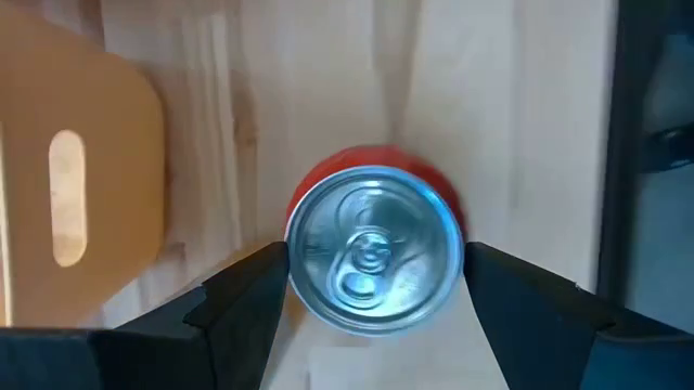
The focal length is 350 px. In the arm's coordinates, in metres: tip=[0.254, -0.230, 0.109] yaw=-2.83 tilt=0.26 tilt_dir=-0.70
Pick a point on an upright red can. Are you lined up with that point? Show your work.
Upright red can: at (373, 255)
Going straight down, the gripper lands at: (381, 259)
Error right in the picture ~ -0.002 m
Error up in the picture ~ 0.003 m
Picture right, in the arm's axes = (cos(yaw), sin(yaw)) = (cos(-2.83), sin(-2.83)) = (-0.952, -0.307)
Picture up, in the arm's axes = (-sin(yaw), cos(yaw)) = (0.307, -0.952)
Move = error right * picture right + error up * picture up = -0.002 * (-0.952, -0.307) + 0.003 * (0.307, -0.952) = (0.003, -0.002) m
New position = tip + move = (0.254, -0.230) + (0.003, -0.002) = (0.257, -0.232) m
Distance to move = sqrt(0.003**2 + (-0.002)**2) = 0.004 m
Lined up (within 0.02 m)? 0.004 < 0.02, so yes
